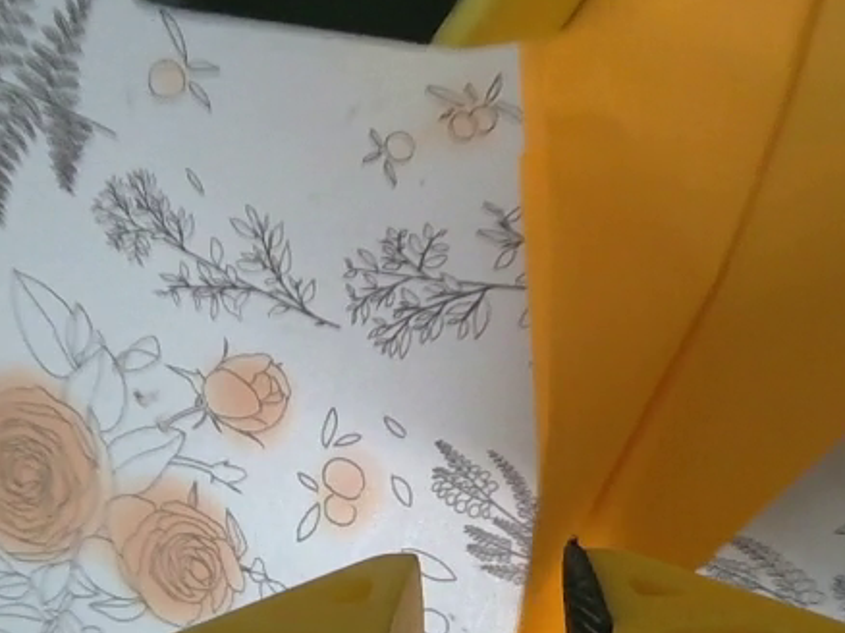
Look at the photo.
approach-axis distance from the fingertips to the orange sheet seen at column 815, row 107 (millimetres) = 54
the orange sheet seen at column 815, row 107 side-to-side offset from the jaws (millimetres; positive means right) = +52
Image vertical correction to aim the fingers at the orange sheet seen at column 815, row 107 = up
